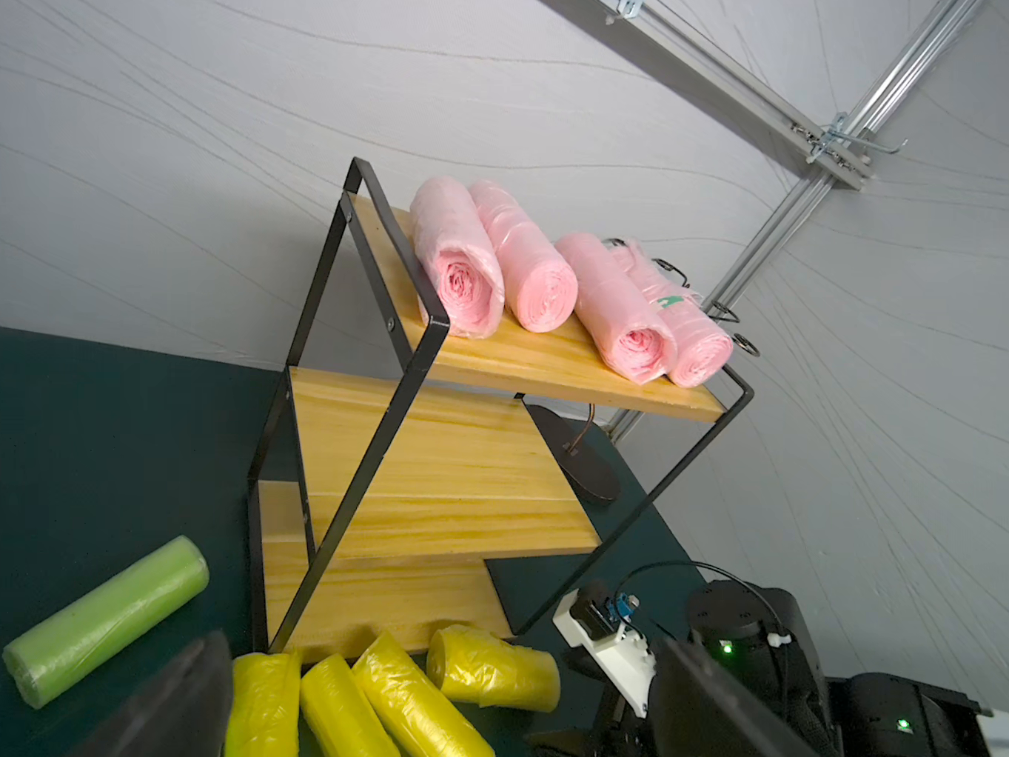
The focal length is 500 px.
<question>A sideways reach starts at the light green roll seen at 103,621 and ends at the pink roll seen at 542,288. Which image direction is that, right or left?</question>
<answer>right</answer>
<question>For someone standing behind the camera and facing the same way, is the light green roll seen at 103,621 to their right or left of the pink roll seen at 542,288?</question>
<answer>left</answer>
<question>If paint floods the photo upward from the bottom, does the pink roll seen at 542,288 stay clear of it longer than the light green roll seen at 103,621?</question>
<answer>yes</answer>
